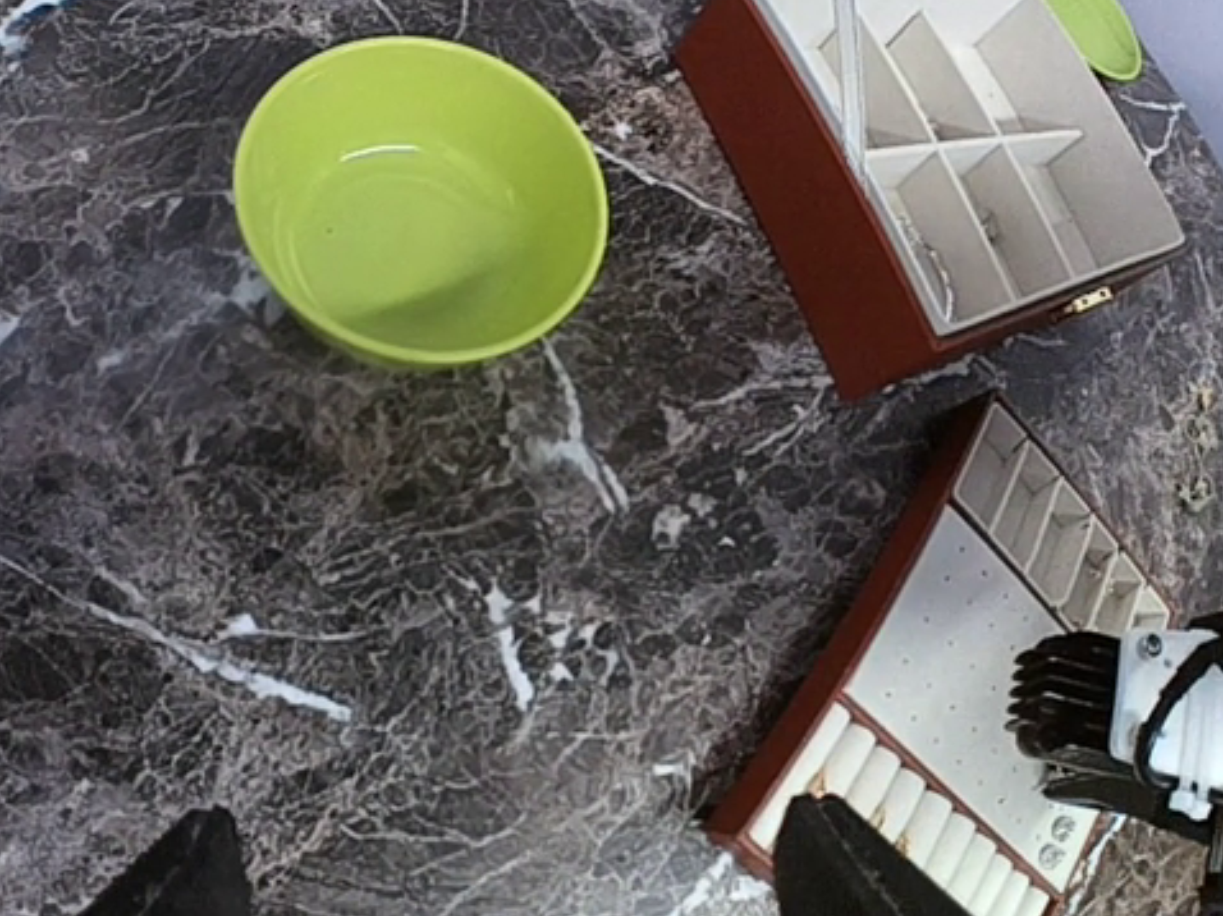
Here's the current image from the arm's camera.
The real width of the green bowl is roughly 112 mm.
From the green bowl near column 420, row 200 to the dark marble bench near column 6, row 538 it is 175 mm.
